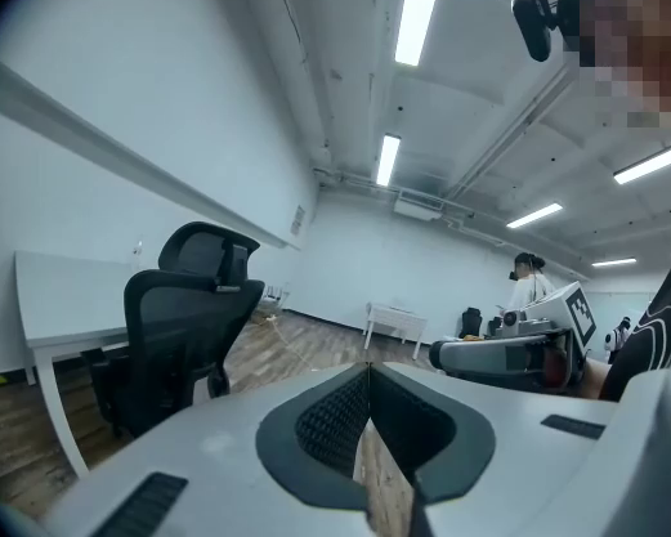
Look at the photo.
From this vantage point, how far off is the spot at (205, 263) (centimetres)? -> It's 52cm away.
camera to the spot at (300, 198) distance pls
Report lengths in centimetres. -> 349cm, roughly.
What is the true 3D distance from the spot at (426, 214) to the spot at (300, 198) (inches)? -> Best guess: 97in.
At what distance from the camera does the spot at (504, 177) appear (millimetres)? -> The depth is 2407mm.
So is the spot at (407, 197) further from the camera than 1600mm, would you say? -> Yes
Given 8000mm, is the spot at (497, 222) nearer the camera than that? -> Yes
